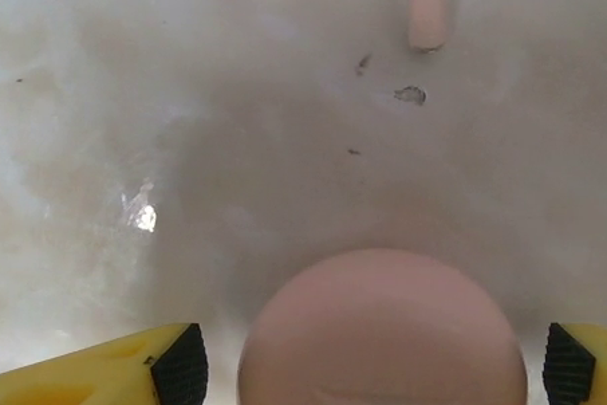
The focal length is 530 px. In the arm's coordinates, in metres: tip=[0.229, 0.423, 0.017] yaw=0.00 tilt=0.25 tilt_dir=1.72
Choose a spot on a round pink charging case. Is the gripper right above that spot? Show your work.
Round pink charging case: at (382, 360)
Going straight down, the gripper lands at: (377, 349)
Error right in the picture ≈ 0.001 m
Error up in the picture ≈ 0.005 m, ignoring height (the point only appears below the landing spot because of the viewpoint)
Picture right, in the arm's axes = (cos(yaw), sin(yaw)) = (cos(0.00), sin(0.00)) = (1.000, 0.000)
Picture up, in the arm's axes = (-sin(yaw), cos(yaw)) = (0.000, 1.000)
Move = error right × picture right + error up × picture up = 0.001 × (1.000, 0.000) + 0.005 × (0.000, 1.000) = (0.001, 0.005) m
Target = tip + move = (0.229, 0.423) + (0.001, 0.005) = (0.230, 0.428) m
Distance to move = √(0.001² + 0.005²) = 0.005 m
Lined up (within 0.02 m)? 0.005 < 0.02, so yes
